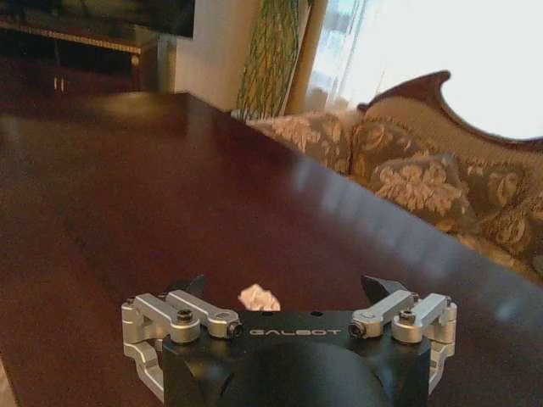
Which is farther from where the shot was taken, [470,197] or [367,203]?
[470,197]

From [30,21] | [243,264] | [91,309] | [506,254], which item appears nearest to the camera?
[91,309]

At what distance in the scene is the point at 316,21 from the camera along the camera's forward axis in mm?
2383

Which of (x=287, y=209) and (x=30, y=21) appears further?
(x=30, y=21)

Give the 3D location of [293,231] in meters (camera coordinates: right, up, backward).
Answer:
(0.029, -0.030, -0.386)

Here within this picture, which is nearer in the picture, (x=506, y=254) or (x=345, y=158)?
(x=506, y=254)

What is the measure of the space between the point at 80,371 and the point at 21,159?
305mm

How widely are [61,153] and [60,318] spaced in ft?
0.89

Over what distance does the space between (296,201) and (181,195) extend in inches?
5.82

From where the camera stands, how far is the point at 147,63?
219.9 cm

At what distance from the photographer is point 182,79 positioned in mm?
2495

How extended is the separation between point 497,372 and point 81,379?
31.3cm

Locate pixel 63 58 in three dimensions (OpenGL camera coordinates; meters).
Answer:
(-1.252, 0.902, -2.008)

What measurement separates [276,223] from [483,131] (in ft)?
4.63

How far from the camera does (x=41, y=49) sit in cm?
197.3

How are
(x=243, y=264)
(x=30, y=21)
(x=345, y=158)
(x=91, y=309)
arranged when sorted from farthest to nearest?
(x=30, y=21)
(x=345, y=158)
(x=243, y=264)
(x=91, y=309)

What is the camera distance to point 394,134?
4.664ft

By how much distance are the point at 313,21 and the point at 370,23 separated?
41.6 cm

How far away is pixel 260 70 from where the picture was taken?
78.66 inches

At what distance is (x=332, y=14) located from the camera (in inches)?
93.36

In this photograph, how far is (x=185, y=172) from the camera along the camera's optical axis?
1.475 ft

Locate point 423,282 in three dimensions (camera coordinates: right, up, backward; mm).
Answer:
(164, -82, -348)

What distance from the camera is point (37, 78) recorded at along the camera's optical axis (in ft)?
6.71
